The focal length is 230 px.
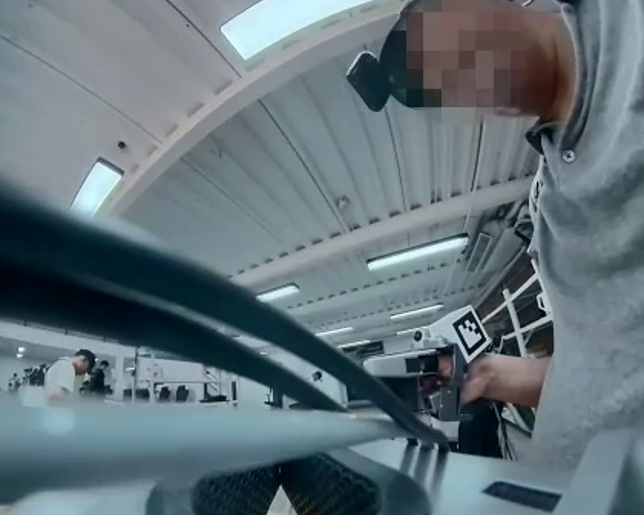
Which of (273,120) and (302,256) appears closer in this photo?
(273,120)

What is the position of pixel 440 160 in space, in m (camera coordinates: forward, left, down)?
(2.111, -1.108, -0.921)

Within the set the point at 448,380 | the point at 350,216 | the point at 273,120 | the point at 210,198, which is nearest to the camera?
the point at 448,380

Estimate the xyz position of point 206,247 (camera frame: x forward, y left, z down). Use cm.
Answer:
(255.1, 135.7, -15.8)

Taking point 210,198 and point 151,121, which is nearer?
point 151,121

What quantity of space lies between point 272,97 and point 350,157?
800 millimetres

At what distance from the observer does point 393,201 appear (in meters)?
2.534

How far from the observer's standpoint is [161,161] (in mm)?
1331

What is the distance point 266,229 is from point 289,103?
1.343 m

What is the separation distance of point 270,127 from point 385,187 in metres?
1.245

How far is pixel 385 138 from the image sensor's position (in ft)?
6.087

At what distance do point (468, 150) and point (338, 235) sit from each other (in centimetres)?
163.0

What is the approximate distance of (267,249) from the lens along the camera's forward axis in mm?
2851

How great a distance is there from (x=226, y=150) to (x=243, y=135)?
0.182 m

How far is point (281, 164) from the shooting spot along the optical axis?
188.7cm

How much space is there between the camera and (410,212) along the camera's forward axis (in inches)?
106.44

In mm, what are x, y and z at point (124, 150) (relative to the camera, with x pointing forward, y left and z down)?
(1311, 1379, -876)

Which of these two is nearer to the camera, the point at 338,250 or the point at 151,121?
the point at 151,121

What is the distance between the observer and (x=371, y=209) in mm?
2587

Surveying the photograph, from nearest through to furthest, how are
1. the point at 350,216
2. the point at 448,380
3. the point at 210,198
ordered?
the point at 448,380
the point at 210,198
the point at 350,216

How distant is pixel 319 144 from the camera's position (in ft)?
5.938

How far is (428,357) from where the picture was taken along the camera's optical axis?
27.3 cm

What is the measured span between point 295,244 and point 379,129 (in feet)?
5.243
